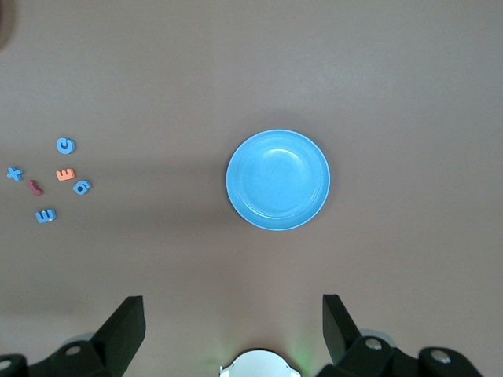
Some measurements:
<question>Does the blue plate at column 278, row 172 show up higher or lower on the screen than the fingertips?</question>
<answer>The blue plate at column 278, row 172 is higher in the photo.</answer>
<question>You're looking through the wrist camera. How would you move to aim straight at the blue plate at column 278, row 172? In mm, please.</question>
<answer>Approximately 65 mm to the right and 43 mm up.</answer>
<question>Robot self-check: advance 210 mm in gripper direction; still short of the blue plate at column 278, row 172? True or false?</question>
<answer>True.</answer>
